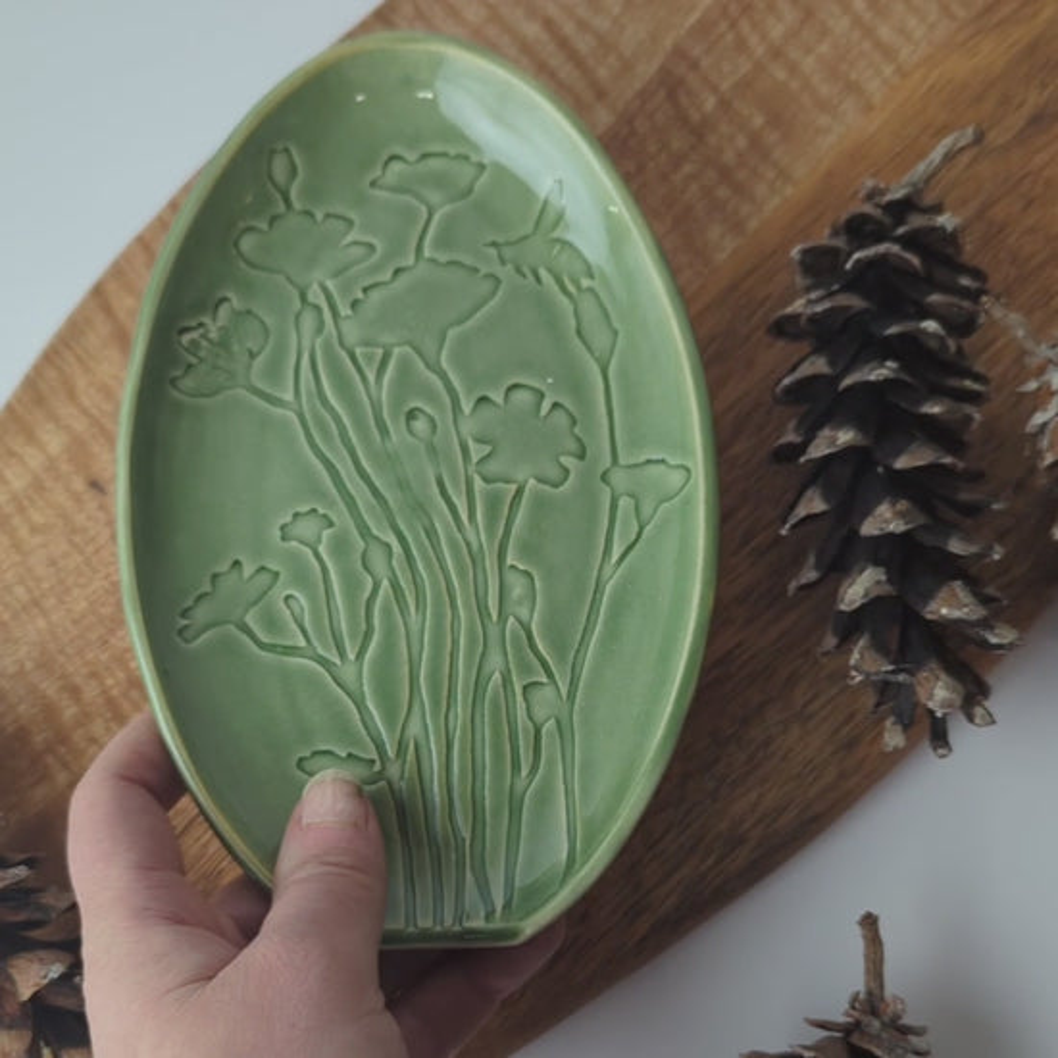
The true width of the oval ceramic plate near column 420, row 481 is 13 cm.
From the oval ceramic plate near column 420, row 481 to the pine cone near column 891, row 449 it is 10 cm.
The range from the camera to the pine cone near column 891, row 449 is 41 cm.
